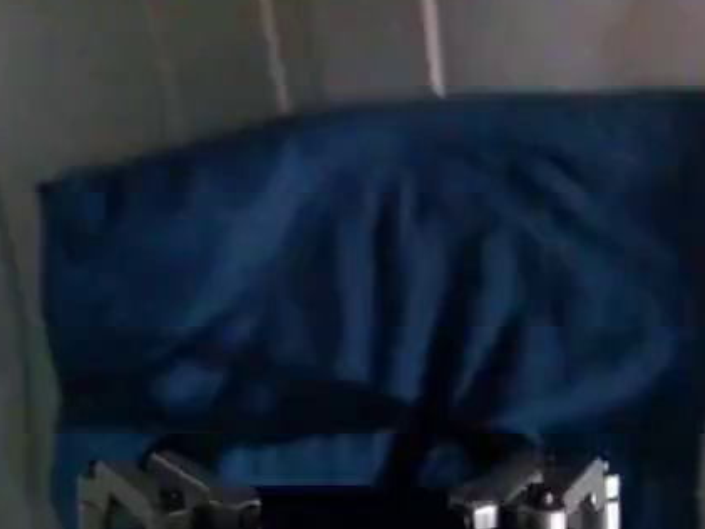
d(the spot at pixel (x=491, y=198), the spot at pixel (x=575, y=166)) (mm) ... 36
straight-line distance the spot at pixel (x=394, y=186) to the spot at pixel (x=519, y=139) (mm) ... 55
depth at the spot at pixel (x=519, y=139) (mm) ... 237
